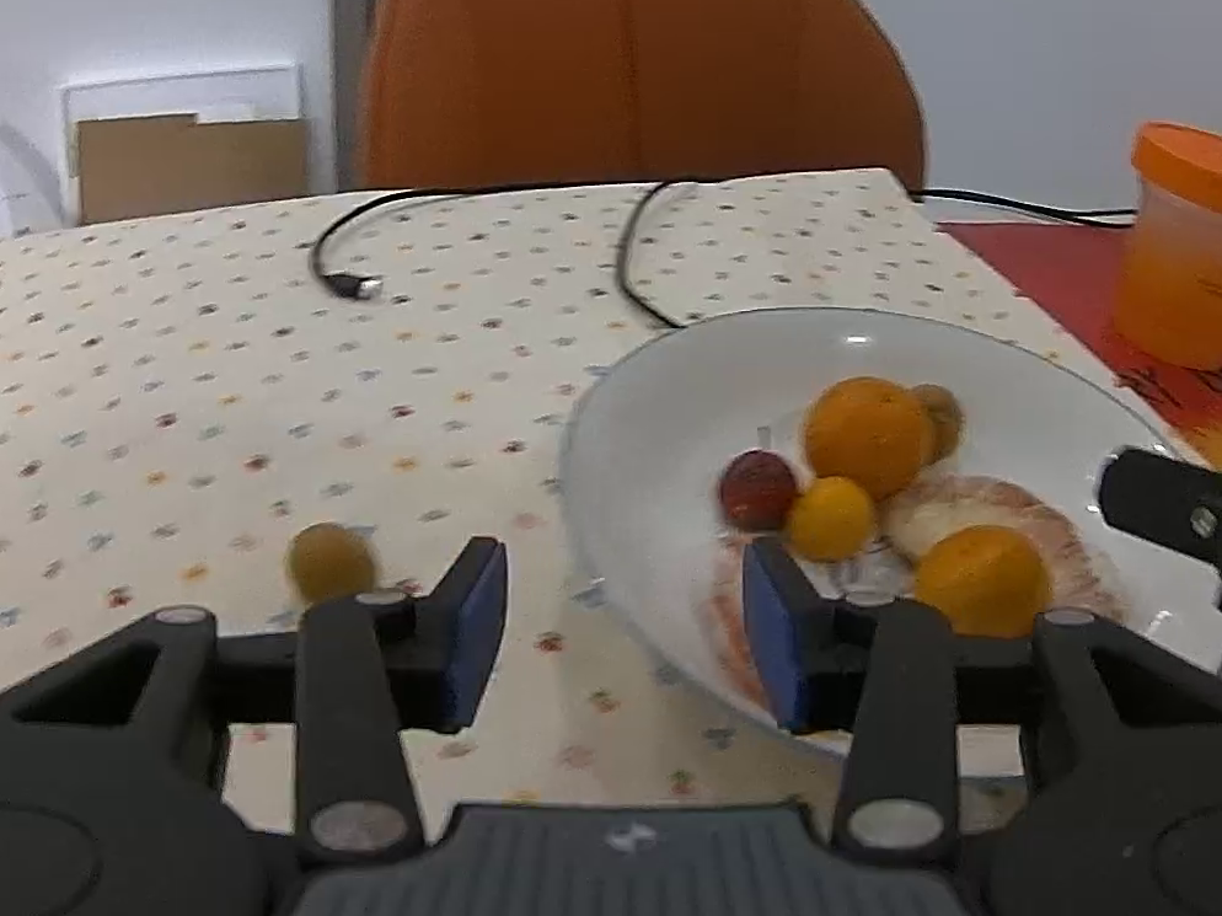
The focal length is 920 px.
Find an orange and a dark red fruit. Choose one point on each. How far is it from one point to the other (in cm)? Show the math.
Orange: at (868, 433), depth ≈ 27.9 cm
Dark red fruit: at (759, 488), depth ≈ 27.2 cm
Gap across the image ≈ 3.9 cm
Depth gap = 27.9 - 27.2 = 0.7 cm
Total distance = √(gap across the image² + depth gap²) = √(3.9² + 0.7²) = 4.0 cm
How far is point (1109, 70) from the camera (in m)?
0.98
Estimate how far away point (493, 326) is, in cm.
38.7
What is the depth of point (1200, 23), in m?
0.82
